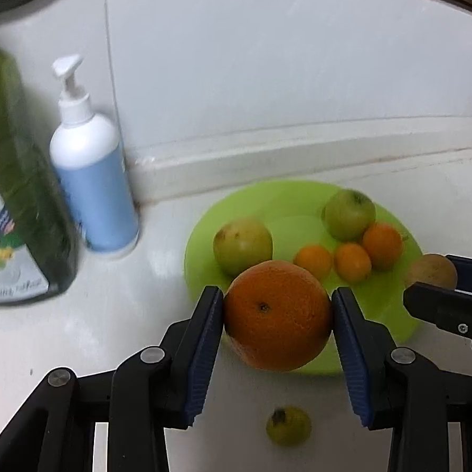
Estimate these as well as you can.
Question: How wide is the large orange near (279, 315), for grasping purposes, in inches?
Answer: Approx. 1.5 in

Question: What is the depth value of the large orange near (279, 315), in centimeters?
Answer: Approx. 10.4 cm

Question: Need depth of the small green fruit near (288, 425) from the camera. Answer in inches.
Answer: Approx. 6.6 in

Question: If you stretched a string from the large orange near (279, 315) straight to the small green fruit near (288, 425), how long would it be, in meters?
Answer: Approx. 0.114 m

